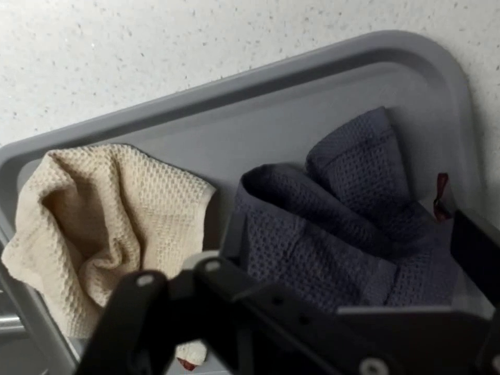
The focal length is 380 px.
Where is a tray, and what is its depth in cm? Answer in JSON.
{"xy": [264, 129], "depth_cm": 29.4}
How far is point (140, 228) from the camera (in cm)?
33.6
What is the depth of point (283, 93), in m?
0.281
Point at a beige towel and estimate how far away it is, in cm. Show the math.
Location: (98, 219)
Opposite edges: (30, 286), (167, 163)
Size in pixels = √((167 − 30)² + (286 − 163)²) = 184 px
True size ≈ 16.0 cm
Depth = focal length × true size ÷ size in pixels = 380 × 16.0 ÷ 184 = 33.0 cm
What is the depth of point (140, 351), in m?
0.085
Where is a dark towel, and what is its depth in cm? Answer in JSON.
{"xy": [317, 255], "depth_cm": 25.4}
